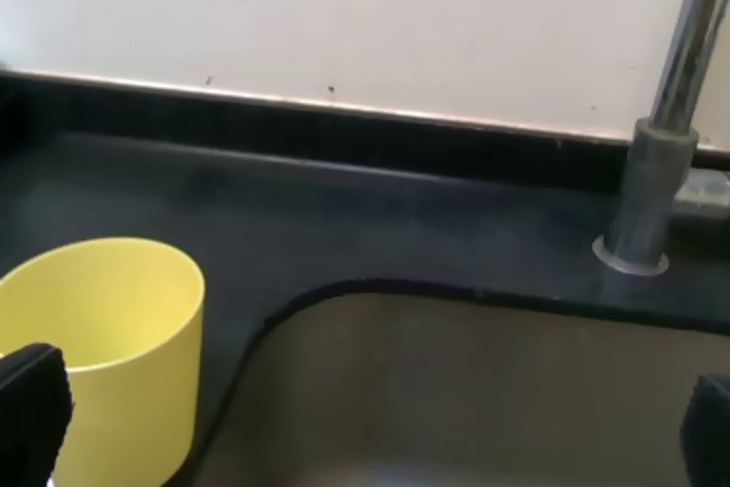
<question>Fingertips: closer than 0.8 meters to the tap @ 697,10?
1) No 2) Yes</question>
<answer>2</answer>
